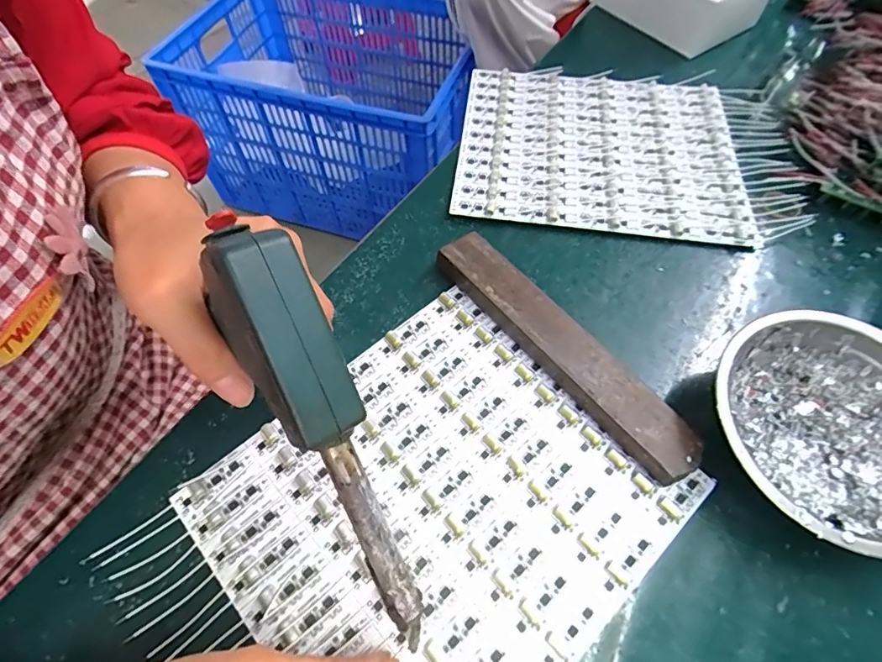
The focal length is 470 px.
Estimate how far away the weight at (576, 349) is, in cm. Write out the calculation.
Opposite edges: (455, 241), (691, 472)
Actual size ≈ 21.1 cm
Size in the image = √((691 − 455)² + (472 − 241)²) = 330 px
Depth = focal length × actual size / size in the image = 470 × 21.1 / 330 = 30.1 cm
